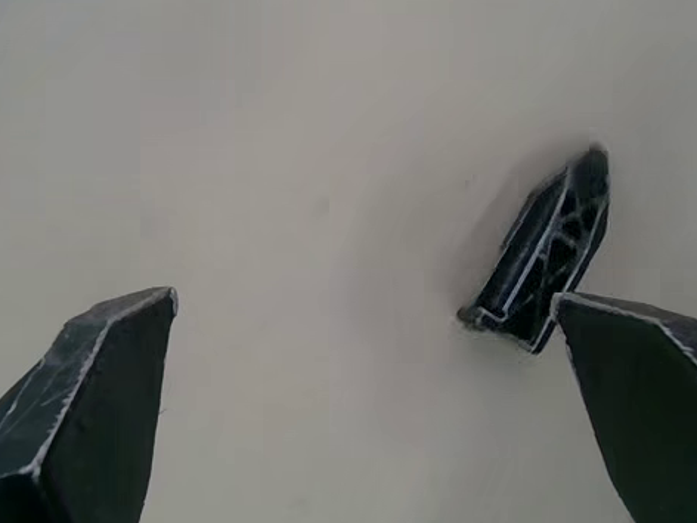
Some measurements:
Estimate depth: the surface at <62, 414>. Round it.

about 0.06 meters

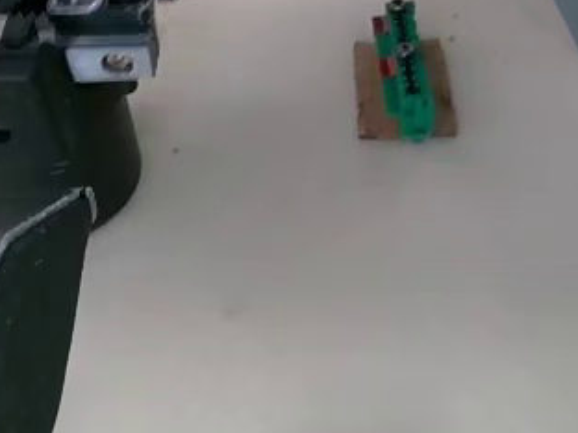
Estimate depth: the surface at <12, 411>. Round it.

about 0.07 meters

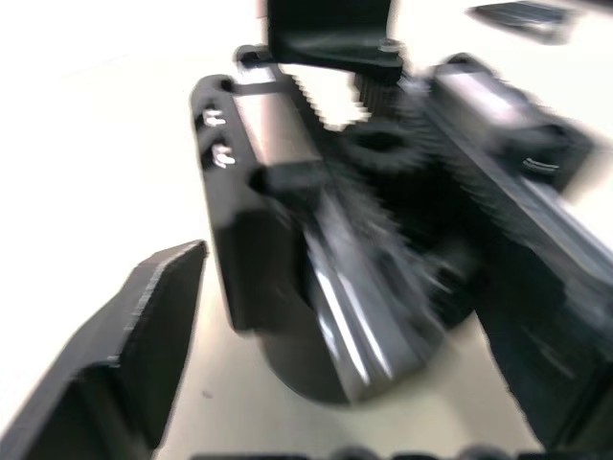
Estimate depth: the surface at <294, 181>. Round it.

about 0.06 meters

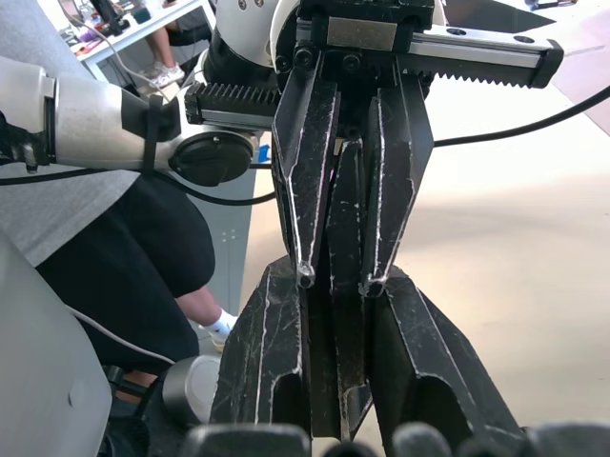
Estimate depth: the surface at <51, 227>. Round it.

about 0.48 meters

